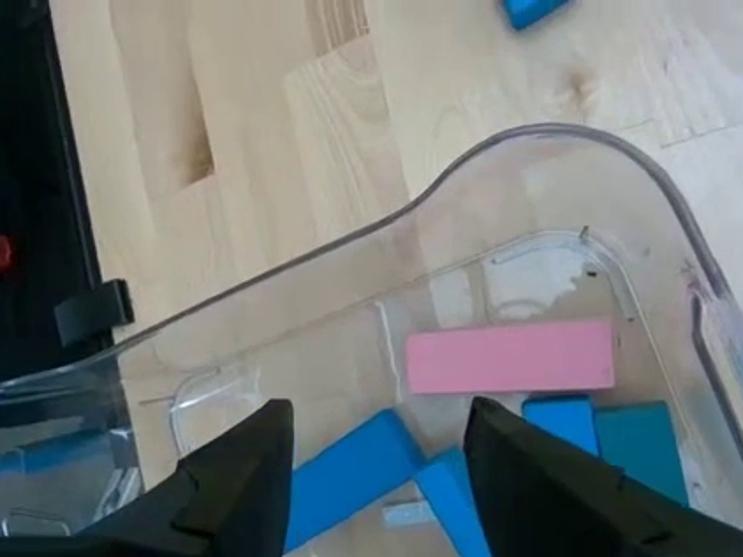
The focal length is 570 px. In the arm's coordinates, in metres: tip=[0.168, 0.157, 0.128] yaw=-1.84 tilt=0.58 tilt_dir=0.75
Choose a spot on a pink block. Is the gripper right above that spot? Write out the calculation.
Pink block: pixel (537, 358)
Where the gripper would land: (519, 352)
Offset right in the image ≈ 0.007 m
Offset up in the image ≈ -0.001 m
Image right, in the arm's axes = (cos(yaw), sin(yaw)) = (cos(-1.84), sin(-1.84)) = (-0.266, -0.964)
Image up, in the arm's axes = (-sin(yaw), cos(yaw)) = (0.964, -0.266)
Move = offset right × image right + offset up × image up = 0.007 × (-0.266, -0.964) + (-0.001) × (0.964, -0.266) = (-0.003, -0.006) m
Target = tip + move = (0.168, 0.157) + (-0.003, -0.006) = (0.165, 0.151) m
Distance to move = √((-0.003)² + (-0.006)²) = 0.007 m
Lined up (within 0.02 m)? 0.007 < 0.02, so yes
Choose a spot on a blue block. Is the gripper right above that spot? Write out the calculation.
Blue block: pixel (374, 459)
Where the gripper would land: (519, 352)
Offset right in the image ≈ -0.057 m
Offset up in the image ≈ -0.048 m
Image right, in the arm's axes = (cos(yaw), sin(yaw)) = (cos(-1.84), sin(-1.84)) = (-0.266, -0.964)
Image up, in the arm's axes = (-sin(yaw), cos(yaw)) = (0.964, -0.266)
Move = offset right × image right + offset up × image up = -0.057 × (-0.266, -0.964) + (-0.048) × (0.964, -0.266) = (-0.031, 0.068) m
Target = tip + move = (0.168, 0.157) + (-0.031, 0.068) = (0.137, 0.225) m
Distance to move = √((-0.031)² + 0.068²) = 0.075 m
Lined up (within 0.02 m)? 0.075 ≥ 0.02, so no
